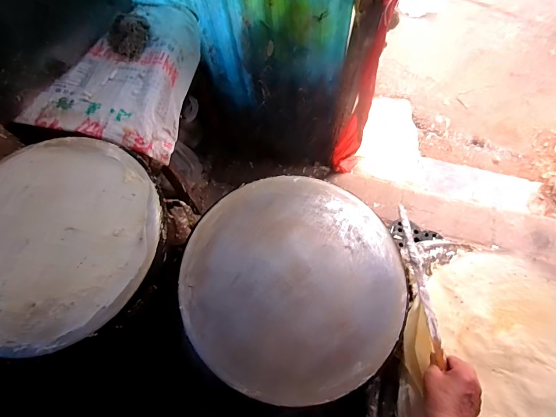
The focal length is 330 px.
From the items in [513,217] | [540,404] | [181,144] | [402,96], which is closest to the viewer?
[540,404]

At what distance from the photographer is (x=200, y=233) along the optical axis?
1.920 feet

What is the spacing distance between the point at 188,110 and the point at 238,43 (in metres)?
0.35

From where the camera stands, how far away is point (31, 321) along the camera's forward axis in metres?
0.49

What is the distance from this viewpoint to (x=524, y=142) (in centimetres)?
197.5

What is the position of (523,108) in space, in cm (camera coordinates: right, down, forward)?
(156.5, -63.6, 209.9)

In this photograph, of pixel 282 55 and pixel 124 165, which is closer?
pixel 124 165

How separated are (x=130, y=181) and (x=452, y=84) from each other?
2391mm

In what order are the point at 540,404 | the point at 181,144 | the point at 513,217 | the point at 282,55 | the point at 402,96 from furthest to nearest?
the point at 402,96, the point at 513,217, the point at 181,144, the point at 282,55, the point at 540,404

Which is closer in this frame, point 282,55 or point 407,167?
point 282,55

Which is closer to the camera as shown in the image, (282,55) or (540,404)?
(540,404)

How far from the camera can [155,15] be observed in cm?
93.3

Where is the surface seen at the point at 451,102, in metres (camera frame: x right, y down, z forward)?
(1.114, -0.678, 2.111)

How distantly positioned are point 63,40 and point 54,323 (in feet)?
2.48

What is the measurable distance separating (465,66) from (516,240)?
4.908 feet

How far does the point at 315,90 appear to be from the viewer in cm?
109.5

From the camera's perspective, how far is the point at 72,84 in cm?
84.3

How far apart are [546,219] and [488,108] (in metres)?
0.97

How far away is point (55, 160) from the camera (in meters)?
0.61

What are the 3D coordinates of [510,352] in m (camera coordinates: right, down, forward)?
(0.412, 0.256, 0.584)

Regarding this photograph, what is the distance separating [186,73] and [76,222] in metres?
0.58

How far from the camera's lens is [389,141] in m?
1.68

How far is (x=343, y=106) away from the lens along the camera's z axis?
1.15 m
